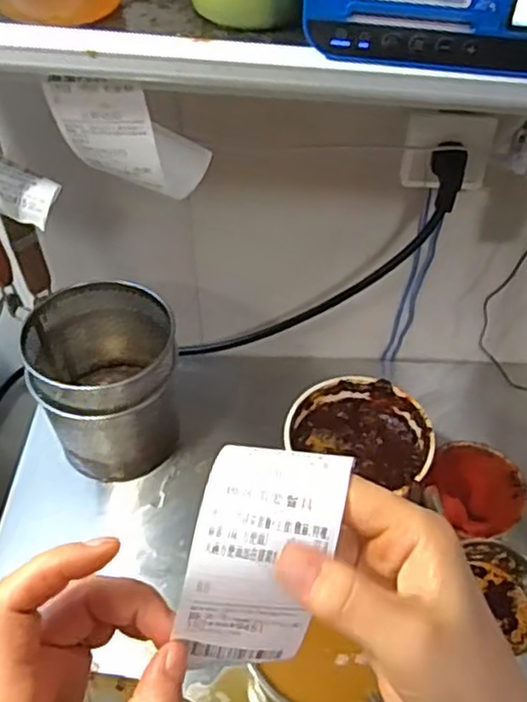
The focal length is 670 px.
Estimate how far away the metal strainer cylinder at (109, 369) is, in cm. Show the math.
Endpoints: (101, 281), (102, 482)
True size ≈ 23.2 cm
Apparent size = √((102 - 101)² + (482 - 281)²) = 201 px
Depth = focal length · true size / apparent size = 670 · 23.2 / 201 = 77.3 cm
